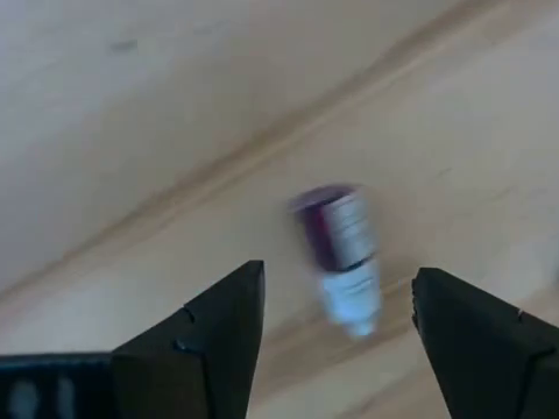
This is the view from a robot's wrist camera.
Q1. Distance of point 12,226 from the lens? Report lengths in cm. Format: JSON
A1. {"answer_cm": 12.0}

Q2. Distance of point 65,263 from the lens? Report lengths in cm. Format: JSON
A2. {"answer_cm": 12.3}

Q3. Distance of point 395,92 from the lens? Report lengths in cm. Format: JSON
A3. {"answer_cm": 11.9}

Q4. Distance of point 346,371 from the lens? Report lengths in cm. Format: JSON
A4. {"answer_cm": 13.7}

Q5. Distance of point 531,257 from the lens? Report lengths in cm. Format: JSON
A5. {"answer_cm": 13.3}

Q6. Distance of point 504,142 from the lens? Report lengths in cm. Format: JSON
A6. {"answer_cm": 12.5}

